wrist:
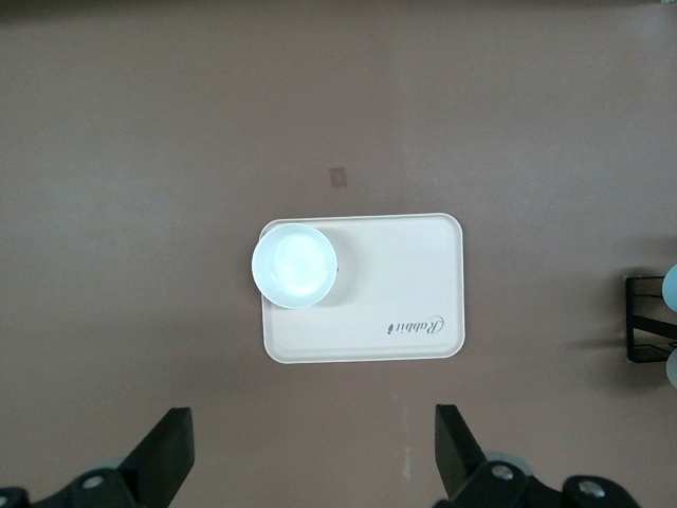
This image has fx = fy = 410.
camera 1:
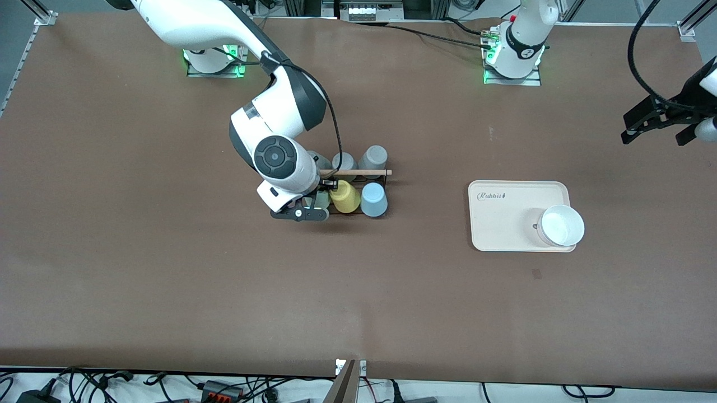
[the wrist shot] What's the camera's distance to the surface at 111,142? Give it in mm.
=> 622 mm
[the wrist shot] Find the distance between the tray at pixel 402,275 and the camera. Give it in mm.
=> 624 mm
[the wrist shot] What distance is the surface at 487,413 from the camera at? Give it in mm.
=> 633 mm
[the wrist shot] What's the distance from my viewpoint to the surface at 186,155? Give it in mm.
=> 622 mm
